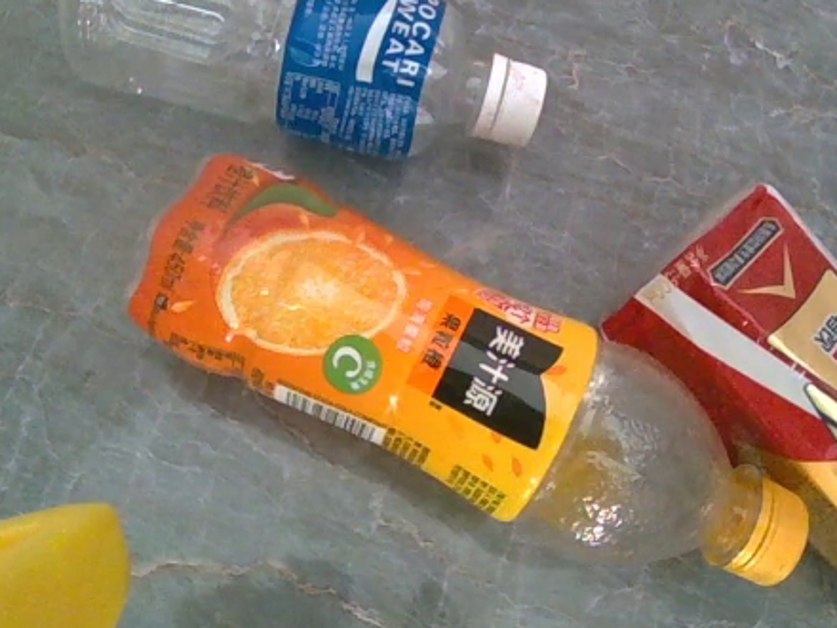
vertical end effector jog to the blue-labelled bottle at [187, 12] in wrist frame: Up: 3.6 cm.
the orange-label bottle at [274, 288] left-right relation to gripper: Left.
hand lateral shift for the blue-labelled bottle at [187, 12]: Left: 9.7 cm.
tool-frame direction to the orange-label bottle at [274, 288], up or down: Down.
